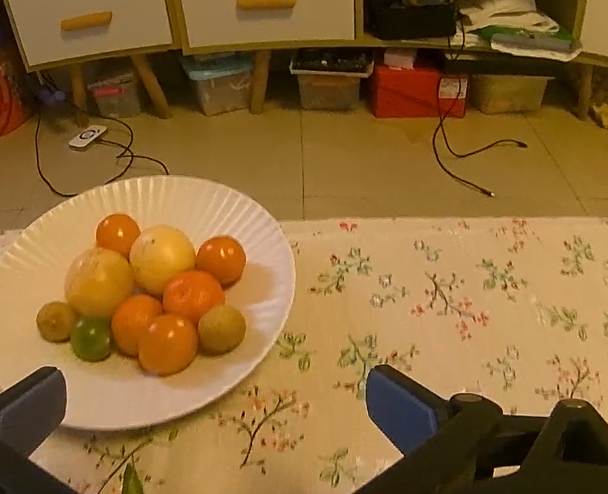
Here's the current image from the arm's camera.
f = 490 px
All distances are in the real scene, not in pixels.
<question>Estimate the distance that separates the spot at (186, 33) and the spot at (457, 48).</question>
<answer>Roughly 23.0 in.</answer>
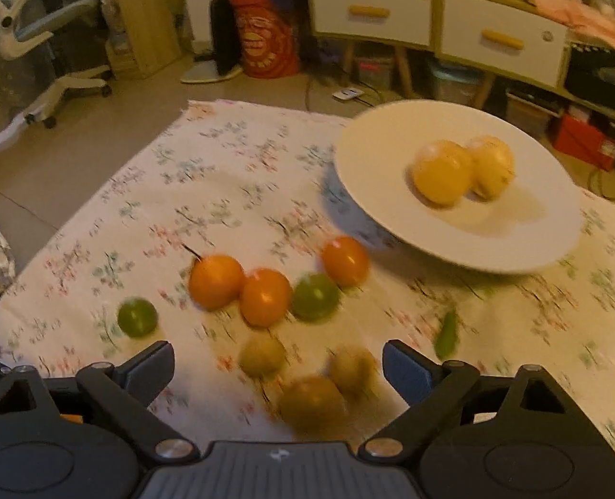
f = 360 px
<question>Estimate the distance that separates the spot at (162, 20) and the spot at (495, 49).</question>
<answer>Roughly 58.2 in.</answer>
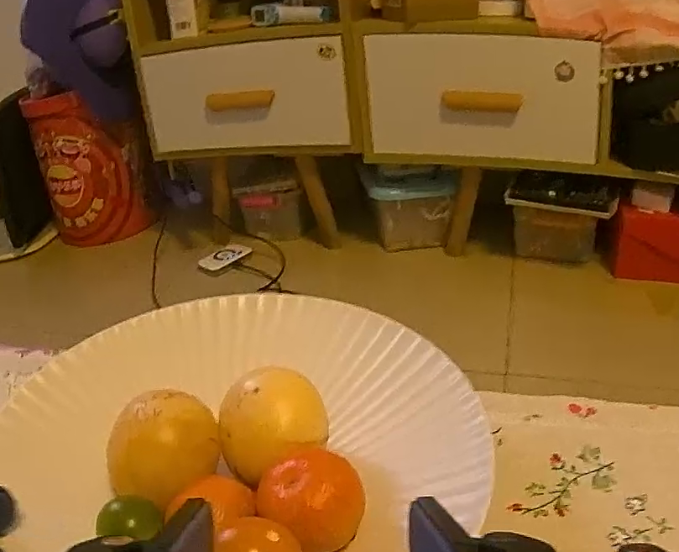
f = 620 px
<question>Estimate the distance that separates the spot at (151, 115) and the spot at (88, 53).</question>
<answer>Roughly 7.7 in.</answer>
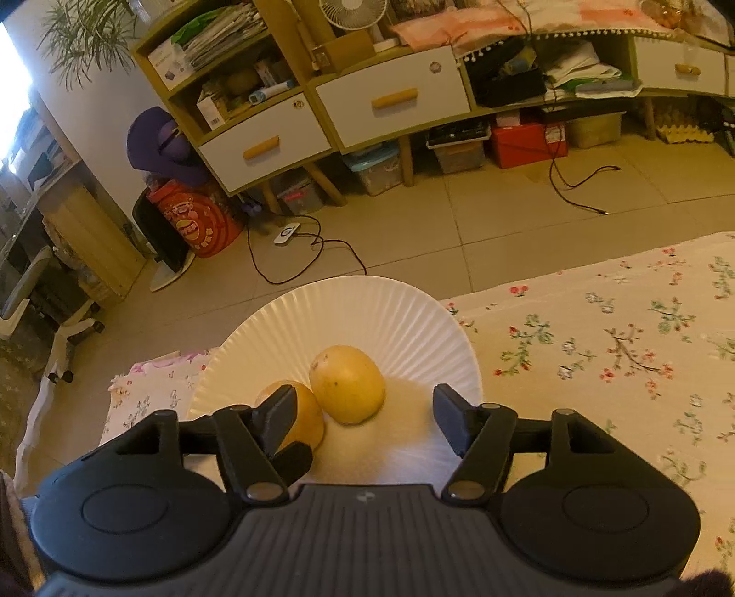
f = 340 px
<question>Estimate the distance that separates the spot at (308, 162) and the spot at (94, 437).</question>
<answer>Roughly 46.6 in.</answer>
